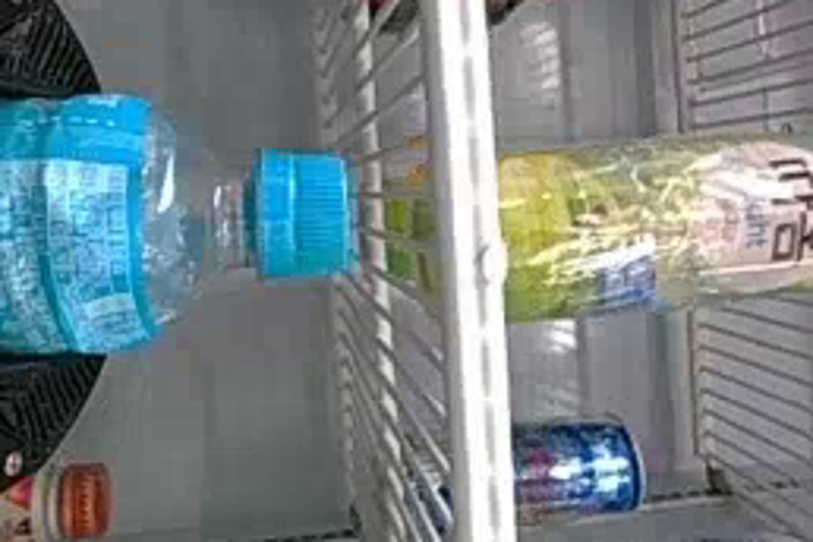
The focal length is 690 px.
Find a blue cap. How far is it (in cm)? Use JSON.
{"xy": [304, 231], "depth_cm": 17.6}
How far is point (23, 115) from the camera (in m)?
0.15
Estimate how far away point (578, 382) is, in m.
0.55
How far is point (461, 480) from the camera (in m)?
0.17
